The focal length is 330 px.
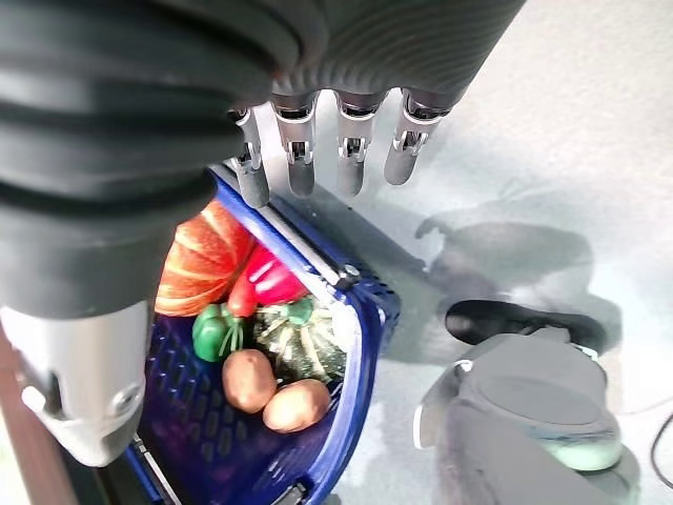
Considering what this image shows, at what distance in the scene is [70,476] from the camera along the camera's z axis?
13.37 inches

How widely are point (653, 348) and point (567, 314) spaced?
4.56 inches

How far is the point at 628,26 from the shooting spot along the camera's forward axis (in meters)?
0.480

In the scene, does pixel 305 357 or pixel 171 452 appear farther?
pixel 305 357

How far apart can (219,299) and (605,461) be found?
1.512 feet

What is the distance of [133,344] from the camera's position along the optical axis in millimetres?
68

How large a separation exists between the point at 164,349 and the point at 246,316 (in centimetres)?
12.9

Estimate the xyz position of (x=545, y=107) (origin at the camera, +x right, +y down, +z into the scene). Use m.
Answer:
(0.355, -0.252, 0.528)

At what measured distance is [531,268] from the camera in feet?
1.763

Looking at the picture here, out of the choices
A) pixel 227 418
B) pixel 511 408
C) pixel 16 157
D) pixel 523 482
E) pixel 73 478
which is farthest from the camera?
pixel 227 418

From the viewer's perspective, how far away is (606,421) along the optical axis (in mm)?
206

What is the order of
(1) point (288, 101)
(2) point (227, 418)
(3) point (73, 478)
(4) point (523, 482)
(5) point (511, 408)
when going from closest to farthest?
(1) point (288, 101), (4) point (523, 482), (5) point (511, 408), (3) point (73, 478), (2) point (227, 418)

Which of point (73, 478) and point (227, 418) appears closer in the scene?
point (73, 478)

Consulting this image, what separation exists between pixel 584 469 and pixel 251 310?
1.328 ft

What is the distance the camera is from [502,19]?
2.95 inches

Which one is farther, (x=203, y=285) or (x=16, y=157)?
(x=203, y=285)

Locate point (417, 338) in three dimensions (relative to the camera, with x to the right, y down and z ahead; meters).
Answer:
(0.178, 0.129, 0.608)

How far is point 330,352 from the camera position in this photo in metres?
0.492

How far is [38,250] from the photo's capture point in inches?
1.91

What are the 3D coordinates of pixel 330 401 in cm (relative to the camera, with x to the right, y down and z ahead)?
(1.4, 18.8, 46.9)

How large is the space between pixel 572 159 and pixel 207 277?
1.911ft

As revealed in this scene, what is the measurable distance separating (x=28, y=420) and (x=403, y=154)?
0.442 meters

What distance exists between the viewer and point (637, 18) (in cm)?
47.4
